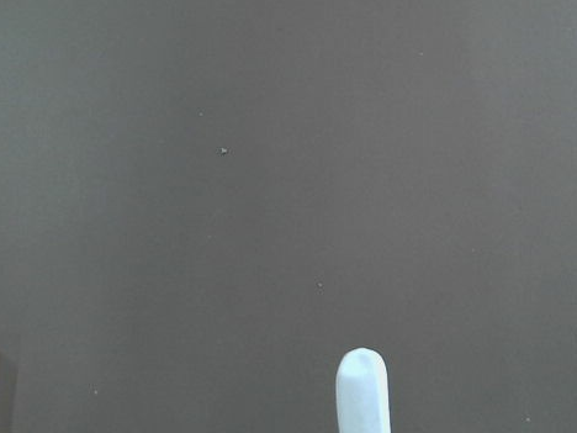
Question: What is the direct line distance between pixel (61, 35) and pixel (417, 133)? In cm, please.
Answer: Around 25.1cm.

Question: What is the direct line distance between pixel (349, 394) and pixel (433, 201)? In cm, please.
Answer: Around 10.2cm.

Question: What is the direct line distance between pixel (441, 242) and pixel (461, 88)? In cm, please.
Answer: Around 8.0cm.

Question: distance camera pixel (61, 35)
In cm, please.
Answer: I'd estimate 39.0cm.

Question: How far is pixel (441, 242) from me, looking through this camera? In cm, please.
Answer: Roughly 26.0cm.

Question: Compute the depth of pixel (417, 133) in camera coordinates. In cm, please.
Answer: Its depth is about 28.1cm.

